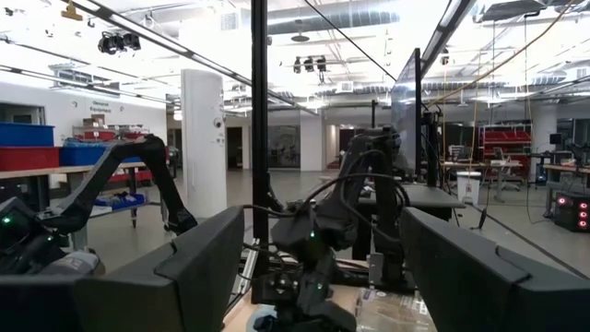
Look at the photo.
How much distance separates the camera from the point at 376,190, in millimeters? 703 mm
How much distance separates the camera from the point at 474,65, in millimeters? 5123 mm
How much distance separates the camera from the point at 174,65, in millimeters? 5270 mm
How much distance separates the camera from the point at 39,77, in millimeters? 4914 mm
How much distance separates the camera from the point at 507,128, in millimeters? 5271 mm
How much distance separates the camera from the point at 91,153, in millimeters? 3155 mm
